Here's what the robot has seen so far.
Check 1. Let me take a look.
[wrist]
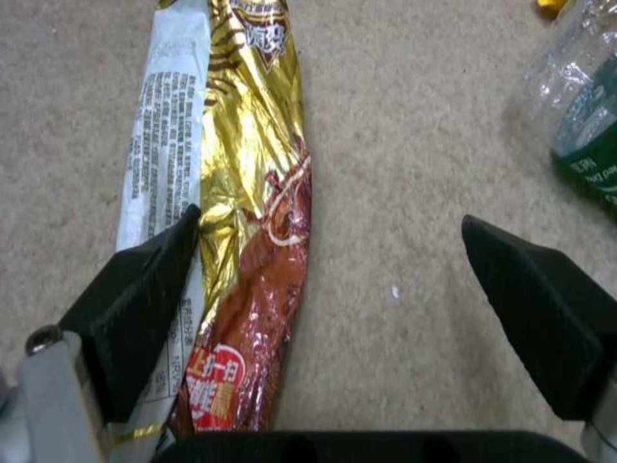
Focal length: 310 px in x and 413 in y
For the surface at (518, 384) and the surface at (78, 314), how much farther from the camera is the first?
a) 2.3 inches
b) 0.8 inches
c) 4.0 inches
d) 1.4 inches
a) 2.3 inches

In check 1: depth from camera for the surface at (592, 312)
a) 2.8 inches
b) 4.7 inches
a) 2.8 inches

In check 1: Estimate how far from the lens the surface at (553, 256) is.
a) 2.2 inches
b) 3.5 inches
b) 3.5 inches

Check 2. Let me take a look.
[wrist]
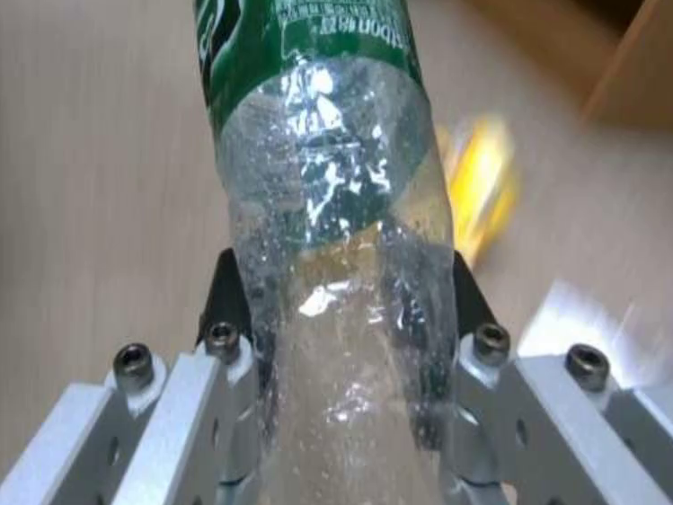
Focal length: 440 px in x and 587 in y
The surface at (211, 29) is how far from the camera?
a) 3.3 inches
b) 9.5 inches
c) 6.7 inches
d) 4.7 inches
d) 4.7 inches

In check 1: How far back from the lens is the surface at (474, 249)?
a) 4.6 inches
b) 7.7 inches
a) 4.6 inches

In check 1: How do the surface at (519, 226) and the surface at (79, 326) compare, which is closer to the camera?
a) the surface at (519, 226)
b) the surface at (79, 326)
b) the surface at (79, 326)

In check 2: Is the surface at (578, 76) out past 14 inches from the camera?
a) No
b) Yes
b) Yes

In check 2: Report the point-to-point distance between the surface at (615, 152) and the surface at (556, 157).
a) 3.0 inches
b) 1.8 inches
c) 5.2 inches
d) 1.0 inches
c) 5.2 inches

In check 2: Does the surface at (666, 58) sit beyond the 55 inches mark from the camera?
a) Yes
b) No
b) No

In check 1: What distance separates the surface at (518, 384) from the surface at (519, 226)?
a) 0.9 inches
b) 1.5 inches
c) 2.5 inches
c) 2.5 inches

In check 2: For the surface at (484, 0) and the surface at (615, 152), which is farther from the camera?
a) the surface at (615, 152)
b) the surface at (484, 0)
b) the surface at (484, 0)

